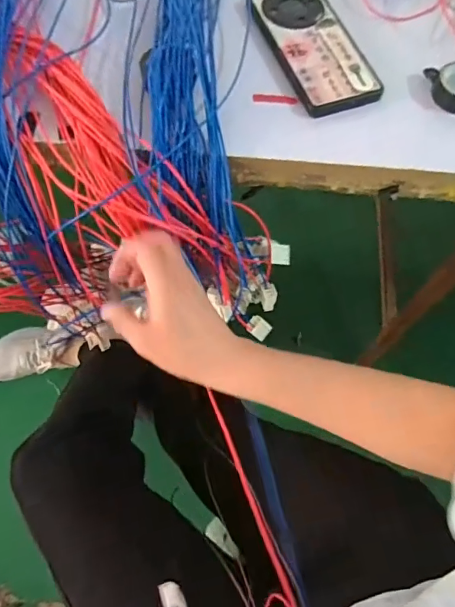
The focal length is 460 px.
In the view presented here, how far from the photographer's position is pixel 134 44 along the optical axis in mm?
427

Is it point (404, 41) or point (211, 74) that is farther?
point (404, 41)

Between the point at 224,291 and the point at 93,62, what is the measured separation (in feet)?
0.806

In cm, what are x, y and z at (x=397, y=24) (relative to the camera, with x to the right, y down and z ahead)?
(17.2, -28.0, 46.7)

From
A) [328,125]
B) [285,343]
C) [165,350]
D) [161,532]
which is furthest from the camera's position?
[285,343]

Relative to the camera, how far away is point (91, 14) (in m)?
0.467

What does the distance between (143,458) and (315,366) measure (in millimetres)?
396

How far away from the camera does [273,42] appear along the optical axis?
448mm

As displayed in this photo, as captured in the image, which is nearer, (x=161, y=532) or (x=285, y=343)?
(x=161, y=532)

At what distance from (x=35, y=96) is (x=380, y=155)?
1.007 ft

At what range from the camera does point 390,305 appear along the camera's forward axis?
0.926 metres

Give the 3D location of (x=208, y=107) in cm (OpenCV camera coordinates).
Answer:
(-1.5, -16.8, 40.3)

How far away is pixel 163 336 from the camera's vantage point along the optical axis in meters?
0.377

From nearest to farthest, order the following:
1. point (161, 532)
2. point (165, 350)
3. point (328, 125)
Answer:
point (165, 350)
point (328, 125)
point (161, 532)

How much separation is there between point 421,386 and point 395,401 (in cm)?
2.7

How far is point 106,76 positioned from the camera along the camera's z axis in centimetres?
42.4

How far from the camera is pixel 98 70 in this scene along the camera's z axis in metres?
0.431

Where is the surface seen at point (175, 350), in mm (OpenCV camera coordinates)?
(-42, 39, 380)

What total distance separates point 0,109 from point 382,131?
334 mm

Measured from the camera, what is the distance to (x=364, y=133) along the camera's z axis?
0.419 metres

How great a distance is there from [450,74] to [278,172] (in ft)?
0.619

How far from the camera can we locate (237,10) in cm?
46.6

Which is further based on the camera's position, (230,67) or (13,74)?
(230,67)
